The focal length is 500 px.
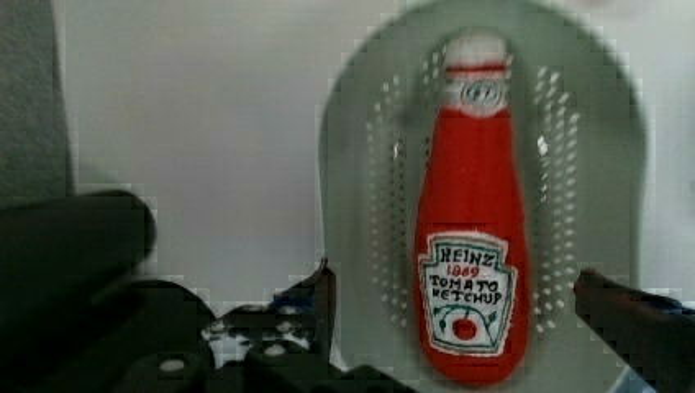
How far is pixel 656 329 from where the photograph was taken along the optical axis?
0.127 meters

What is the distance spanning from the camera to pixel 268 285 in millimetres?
318

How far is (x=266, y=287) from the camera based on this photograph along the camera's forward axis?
31.8cm

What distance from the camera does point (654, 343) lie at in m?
0.128

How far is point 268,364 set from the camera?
0.316ft

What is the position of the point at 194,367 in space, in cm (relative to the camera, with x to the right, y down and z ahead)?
(-3.0, 3.3, 9.5)

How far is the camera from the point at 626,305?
140 millimetres

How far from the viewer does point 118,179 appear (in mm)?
315

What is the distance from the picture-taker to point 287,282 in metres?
0.318

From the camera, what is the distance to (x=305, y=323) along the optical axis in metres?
0.116

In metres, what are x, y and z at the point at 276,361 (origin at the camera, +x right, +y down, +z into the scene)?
(-0.015, 0.033, 0.098)

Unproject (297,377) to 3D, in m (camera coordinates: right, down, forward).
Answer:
(-0.010, 0.034, 0.092)
